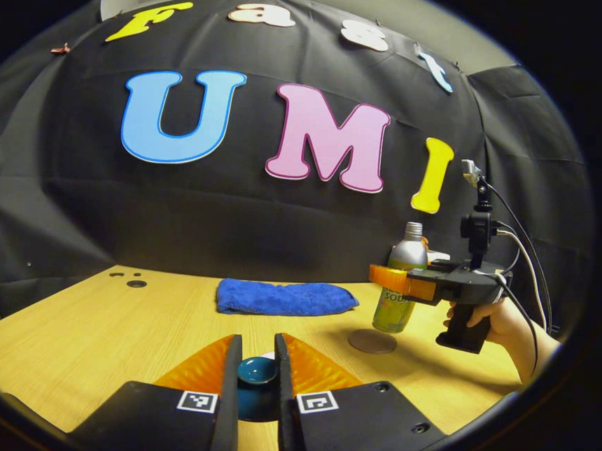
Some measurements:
- farther one between point (x=224, y=213) and point (x=298, y=356): point (x=224, y=213)
- range point (x=363, y=314) to point (x=204, y=170): 55.9 centimetres
- deeper object, point (x=187, y=332) vs point (x=204, y=170): point (x=204, y=170)
- camera-nearest of point (x=332, y=245) and point (x=363, y=314): point (x=363, y=314)
- point (x=298, y=356) ↔ point (x=187, y=332) distance: 29.5 centimetres
- point (x=335, y=177) depth estimate: 61.3 centimetres
- distance between point (x=224, y=213) and point (x=332, y=245): 33.1 centimetres
